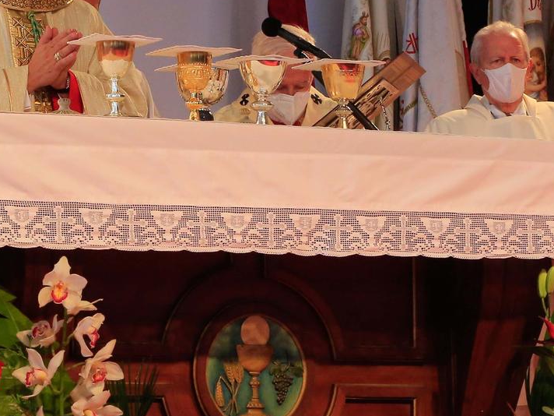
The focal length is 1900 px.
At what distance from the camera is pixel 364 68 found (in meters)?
4.57

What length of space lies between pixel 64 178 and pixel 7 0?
4.77 feet

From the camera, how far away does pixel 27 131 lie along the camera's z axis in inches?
145

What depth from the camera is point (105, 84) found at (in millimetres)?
4944

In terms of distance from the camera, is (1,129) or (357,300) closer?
(1,129)

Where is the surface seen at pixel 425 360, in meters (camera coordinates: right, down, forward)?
(0.34, 0.35, 4.37)

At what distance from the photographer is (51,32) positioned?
4.28 metres

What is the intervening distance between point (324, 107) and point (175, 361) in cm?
95

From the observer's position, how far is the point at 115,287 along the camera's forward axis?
13.2ft

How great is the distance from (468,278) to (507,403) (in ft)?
0.98

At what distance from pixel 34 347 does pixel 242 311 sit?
57 centimetres

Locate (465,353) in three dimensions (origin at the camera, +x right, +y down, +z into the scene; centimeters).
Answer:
(43, 33, 436)

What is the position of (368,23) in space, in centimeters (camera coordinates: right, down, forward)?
(37, -74, 761)

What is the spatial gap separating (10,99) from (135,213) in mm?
834

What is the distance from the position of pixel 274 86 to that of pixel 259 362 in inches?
25.2

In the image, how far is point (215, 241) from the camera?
3794 millimetres

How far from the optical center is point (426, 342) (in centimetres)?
439

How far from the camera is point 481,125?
5.76 meters

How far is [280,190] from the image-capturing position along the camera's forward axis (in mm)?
3868
